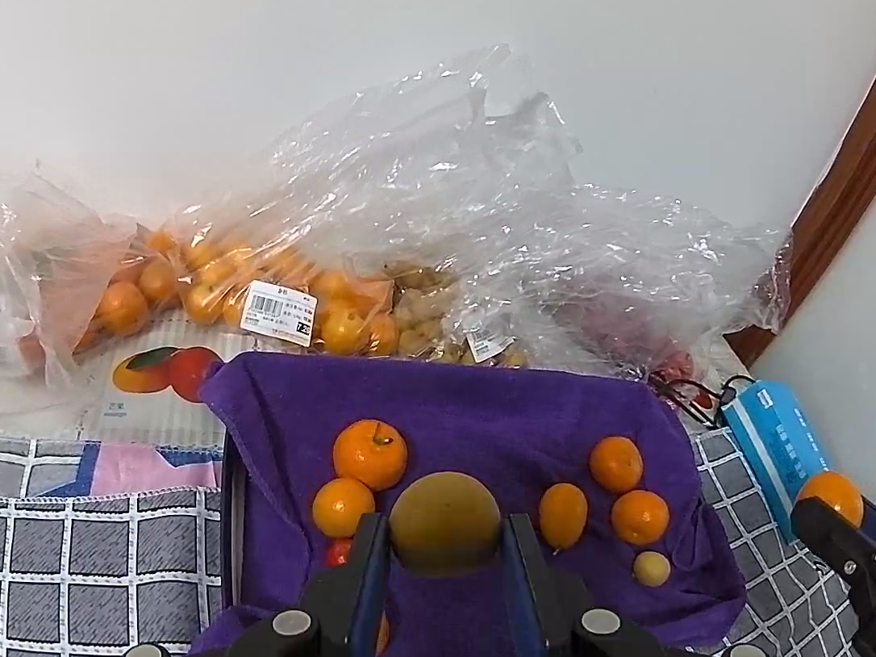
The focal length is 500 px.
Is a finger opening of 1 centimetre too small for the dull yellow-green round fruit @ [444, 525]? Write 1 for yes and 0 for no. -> 1
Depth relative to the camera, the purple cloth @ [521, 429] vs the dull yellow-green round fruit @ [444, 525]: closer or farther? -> farther
